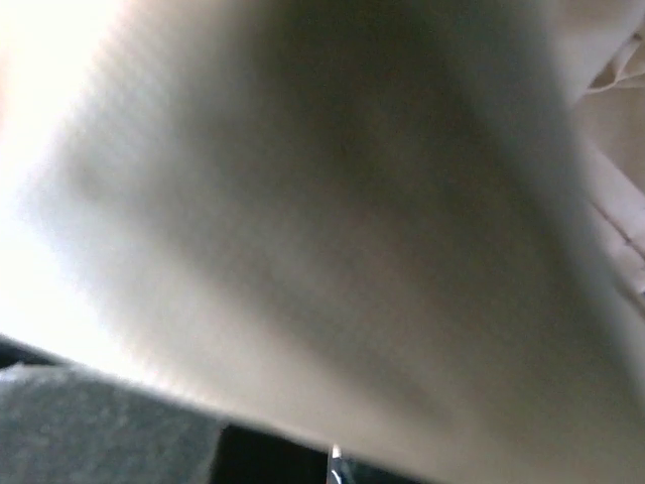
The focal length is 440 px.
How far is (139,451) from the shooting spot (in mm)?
31

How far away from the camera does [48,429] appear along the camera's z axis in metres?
0.03

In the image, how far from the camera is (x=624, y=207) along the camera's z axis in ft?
0.26

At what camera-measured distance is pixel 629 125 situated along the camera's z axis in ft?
0.25

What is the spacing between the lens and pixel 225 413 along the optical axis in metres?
0.04

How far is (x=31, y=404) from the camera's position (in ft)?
0.11

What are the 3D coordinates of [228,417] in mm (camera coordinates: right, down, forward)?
(-9, 17, 42)

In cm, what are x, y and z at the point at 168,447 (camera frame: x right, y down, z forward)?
(-1.1, 1.4, 3.1)

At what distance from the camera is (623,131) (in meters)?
0.08

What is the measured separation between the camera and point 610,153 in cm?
8.0

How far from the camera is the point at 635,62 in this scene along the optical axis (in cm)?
7.4

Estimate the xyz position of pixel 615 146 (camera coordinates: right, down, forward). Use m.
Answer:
(0.057, -0.018, 0.079)
